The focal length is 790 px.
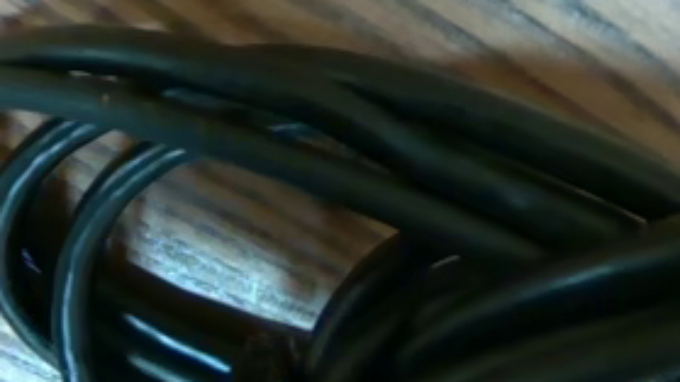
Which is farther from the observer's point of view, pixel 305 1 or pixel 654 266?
pixel 305 1

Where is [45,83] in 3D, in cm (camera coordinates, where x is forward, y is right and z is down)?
(9.1, -3.4, -1.3)

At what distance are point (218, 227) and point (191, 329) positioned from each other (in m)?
0.01

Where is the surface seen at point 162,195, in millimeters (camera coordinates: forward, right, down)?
(105, -23, 0)

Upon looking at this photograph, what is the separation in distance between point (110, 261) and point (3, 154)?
0.02 m

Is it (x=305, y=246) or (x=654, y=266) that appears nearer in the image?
(x=654, y=266)

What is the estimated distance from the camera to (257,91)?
0.288ft

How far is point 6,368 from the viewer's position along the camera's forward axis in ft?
0.38

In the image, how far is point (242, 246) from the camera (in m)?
0.11

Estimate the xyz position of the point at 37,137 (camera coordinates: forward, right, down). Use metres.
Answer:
(0.098, -0.037, -0.007)

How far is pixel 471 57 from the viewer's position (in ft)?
0.32

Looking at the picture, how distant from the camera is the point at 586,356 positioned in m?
0.07

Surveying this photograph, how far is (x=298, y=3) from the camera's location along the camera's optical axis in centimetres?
9.5

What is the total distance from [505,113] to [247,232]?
3.9cm

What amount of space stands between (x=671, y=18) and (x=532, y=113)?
0.03 meters

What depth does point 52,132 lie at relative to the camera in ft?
0.32

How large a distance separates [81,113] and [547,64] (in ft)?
0.18

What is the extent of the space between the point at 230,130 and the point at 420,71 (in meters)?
0.02

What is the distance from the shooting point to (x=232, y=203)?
0.10m

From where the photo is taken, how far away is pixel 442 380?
3.14 inches

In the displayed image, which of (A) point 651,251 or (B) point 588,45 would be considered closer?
(A) point 651,251
